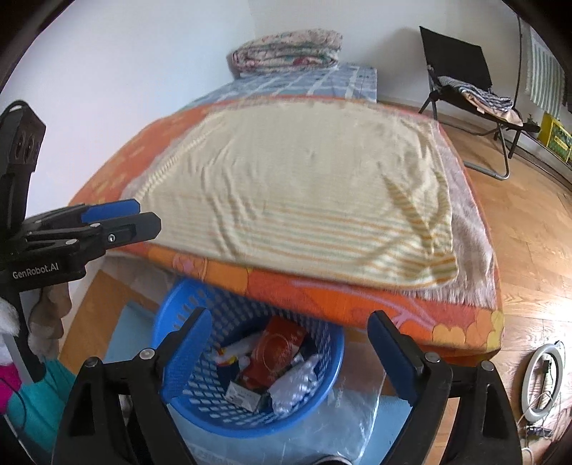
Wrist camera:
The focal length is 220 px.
Out of pixel (333, 272) and pixel (286, 213), the one further from the camera is pixel (286, 213).
Depth-wise, pixel (382, 90) exceeds pixel (336, 118) by 93 cm.
Measured from the camera, pixel (206, 67) is 96 cm away.
Ranking pixel (182, 369) and pixel (448, 154) by depth, the farther comes out as pixel (448, 154).
Going straight from pixel (382, 90) to pixel (333, 272) covers 189 cm.
